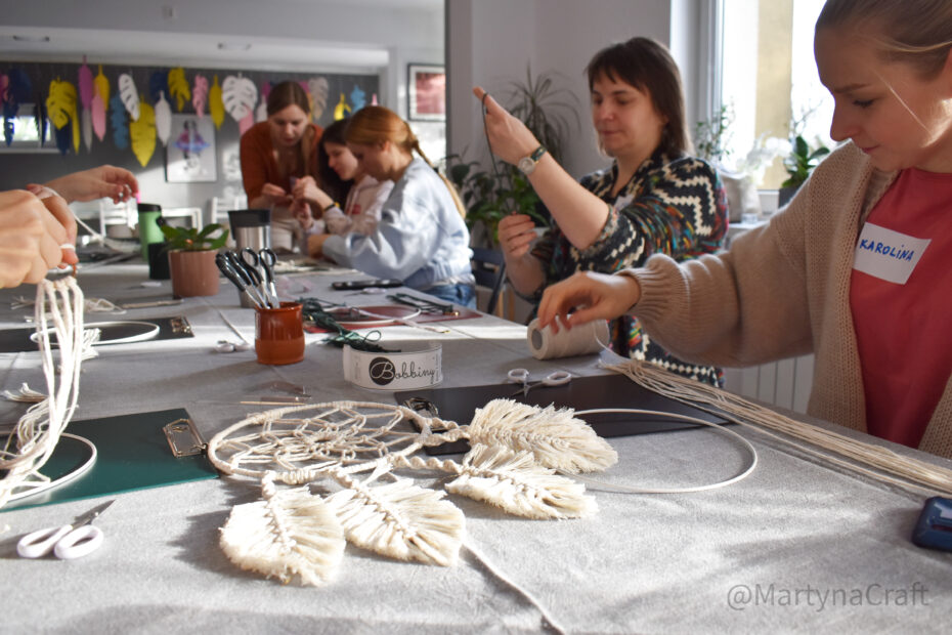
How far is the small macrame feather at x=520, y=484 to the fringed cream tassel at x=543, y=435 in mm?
The direct distance between the small macrame feather at x=520, y=484 and the fringed cream tassel at x=543, y=435 works out to 117 millimeters.

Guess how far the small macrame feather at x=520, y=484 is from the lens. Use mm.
The camera is separated from the small macrame feather at x=520, y=484 by 1025 millimeters.

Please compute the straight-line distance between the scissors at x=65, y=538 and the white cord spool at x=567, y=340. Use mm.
Taking depth into account, the scissors at x=65, y=538 and the white cord spool at x=567, y=340 are 776 millimeters apart.

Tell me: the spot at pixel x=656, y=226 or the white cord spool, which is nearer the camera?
Between the spot at pixel x=656, y=226 and the white cord spool, the one that comes first in depth is the white cord spool.

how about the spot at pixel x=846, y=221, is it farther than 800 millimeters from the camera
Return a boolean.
True

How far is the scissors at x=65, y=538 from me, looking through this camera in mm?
The scissors at x=65, y=538 sit 933 millimeters from the camera.

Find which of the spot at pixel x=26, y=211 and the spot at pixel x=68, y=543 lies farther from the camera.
Comparing the spot at pixel x=26, y=211 with the spot at pixel x=68, y=543, the object at greater depth is the spot at pixel x=26, y=211.

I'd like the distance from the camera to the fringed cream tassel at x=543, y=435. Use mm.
The camera's distance to the fringed cream tassel at x=543, y=435 comes out to 1134 millimeters.

